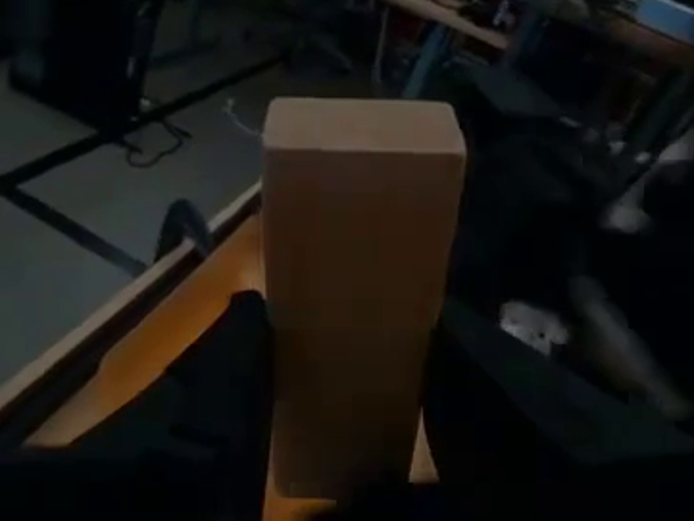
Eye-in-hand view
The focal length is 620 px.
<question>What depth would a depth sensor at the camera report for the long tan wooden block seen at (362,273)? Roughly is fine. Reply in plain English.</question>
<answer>Measured from the camera, the long tan wooden block seen at (362,273) is 3 inches away.</answer>
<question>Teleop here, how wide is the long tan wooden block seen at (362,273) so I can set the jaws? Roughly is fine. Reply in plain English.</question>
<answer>The width of the long tan wooden block seen at (362,273) is 1 inch.</answer>
